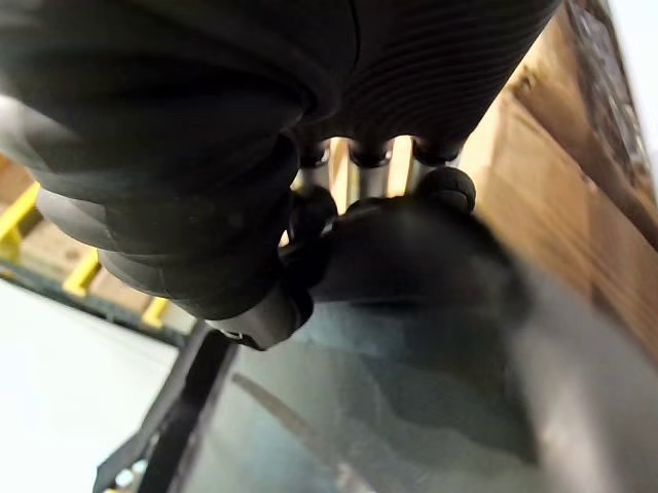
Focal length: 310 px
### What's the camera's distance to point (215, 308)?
Its depth is about 7.8 cm.

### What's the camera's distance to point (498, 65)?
Its depth is about 6.5 cm.

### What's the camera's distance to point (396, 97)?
Its depth is about 7.2 cm.

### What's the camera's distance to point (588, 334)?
Its depth is about 8.1 cm.

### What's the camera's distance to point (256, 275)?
Its depth is about 7.6 cm.

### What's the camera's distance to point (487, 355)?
Its depth is about 9.2 cm.

